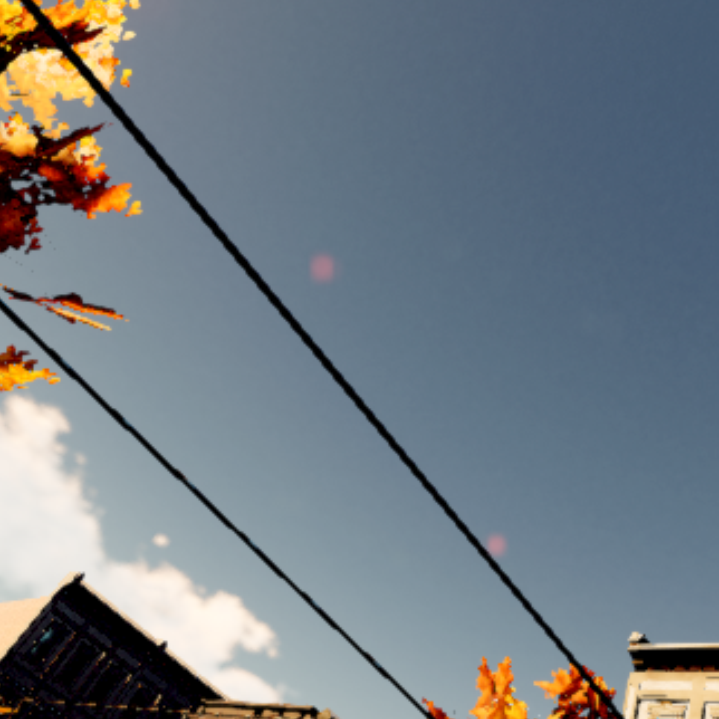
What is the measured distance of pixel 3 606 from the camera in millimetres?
37216

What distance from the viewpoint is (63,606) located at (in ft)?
101

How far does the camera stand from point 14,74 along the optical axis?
26.0 ft

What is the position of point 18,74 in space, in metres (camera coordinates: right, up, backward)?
(-3.37, 2.81, -7.92)

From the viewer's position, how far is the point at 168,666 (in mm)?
32620

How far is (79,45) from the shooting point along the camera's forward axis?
8025mm

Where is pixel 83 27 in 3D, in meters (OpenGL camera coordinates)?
(-2.62, 3.17, -7.63)

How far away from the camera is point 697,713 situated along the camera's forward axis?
16.1m

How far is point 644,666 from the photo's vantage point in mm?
18152

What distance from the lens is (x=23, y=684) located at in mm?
28760

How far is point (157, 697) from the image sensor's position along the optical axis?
32.2m
